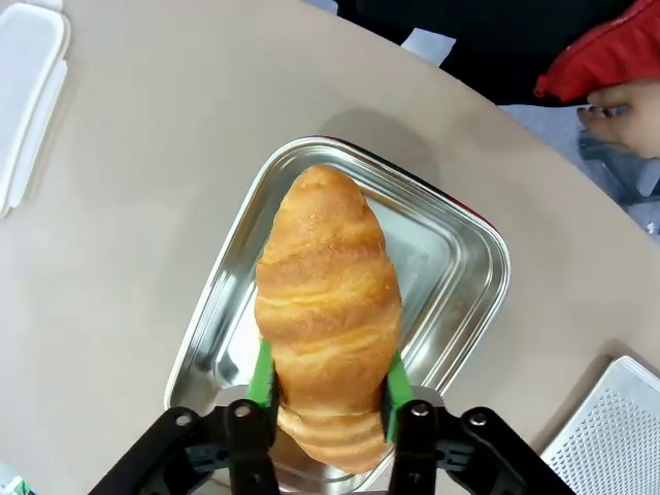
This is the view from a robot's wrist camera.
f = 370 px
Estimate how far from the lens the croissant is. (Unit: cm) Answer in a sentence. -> The camera sees the croissant at a depth of 11.7 centimeters.
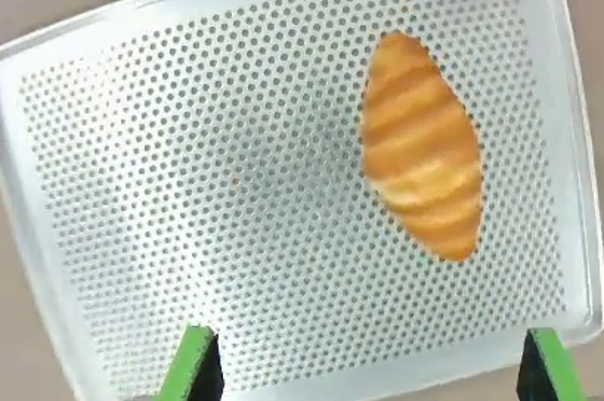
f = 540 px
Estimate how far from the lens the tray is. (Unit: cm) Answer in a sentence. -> The camera sees the tray at a depth of 33.3 centimeters.
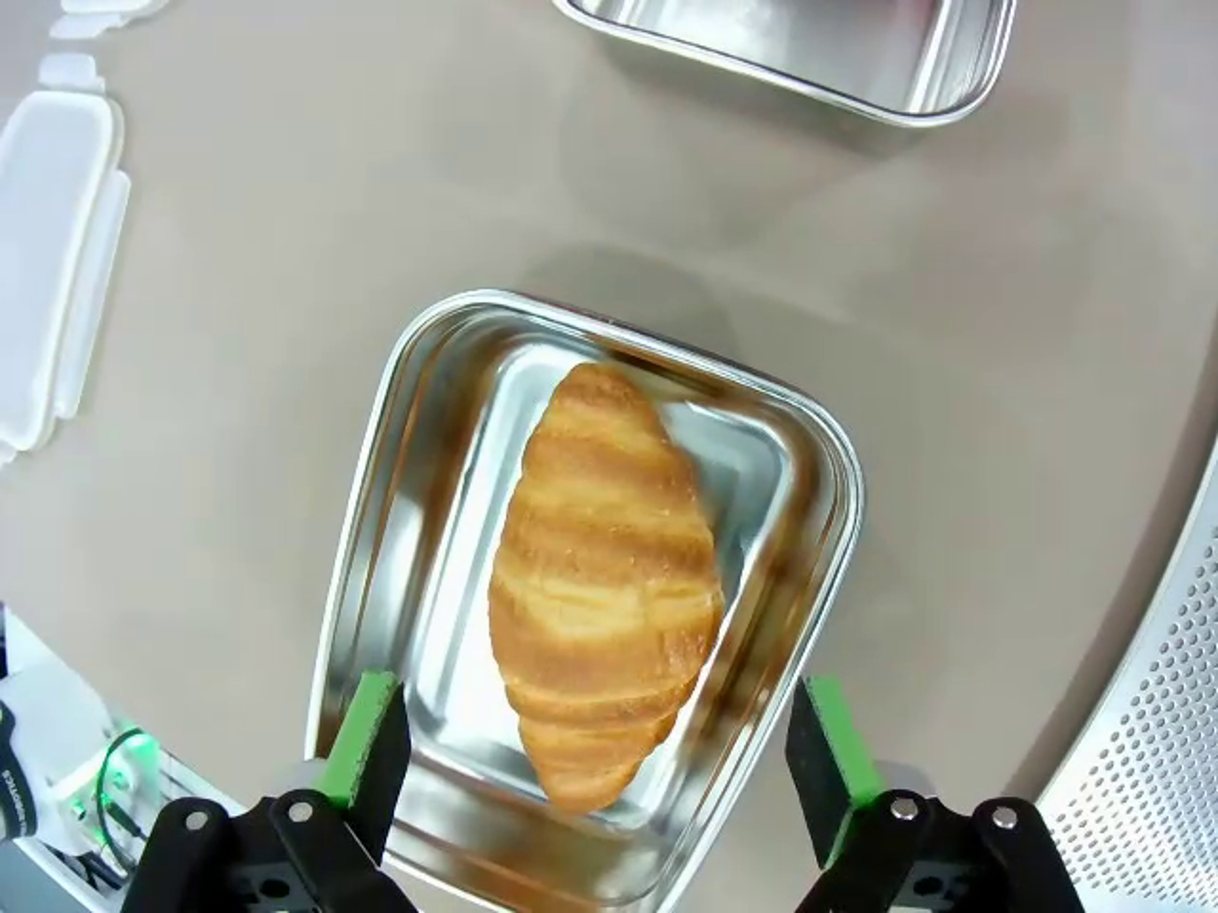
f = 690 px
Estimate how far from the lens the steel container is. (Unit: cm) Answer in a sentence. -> The camera sees the steel container at a depth of 20.4 centimeters.
